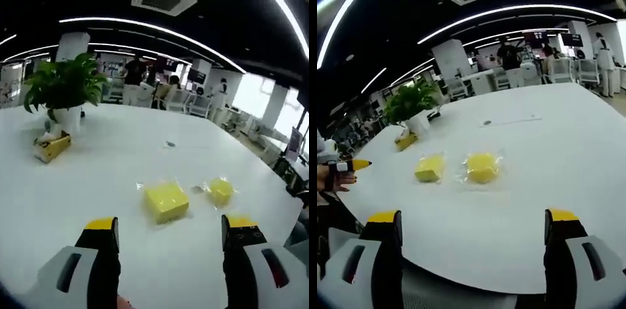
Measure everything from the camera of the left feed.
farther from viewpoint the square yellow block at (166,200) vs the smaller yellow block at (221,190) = smaller yellow block
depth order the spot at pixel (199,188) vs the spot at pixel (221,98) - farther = spot at pixel (221,98)
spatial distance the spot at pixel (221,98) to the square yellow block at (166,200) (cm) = 373.1
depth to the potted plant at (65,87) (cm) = 34.0
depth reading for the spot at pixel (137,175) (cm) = 40.3
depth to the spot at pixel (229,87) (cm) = 487.9
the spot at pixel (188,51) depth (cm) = 466.9
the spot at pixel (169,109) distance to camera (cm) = 272.8
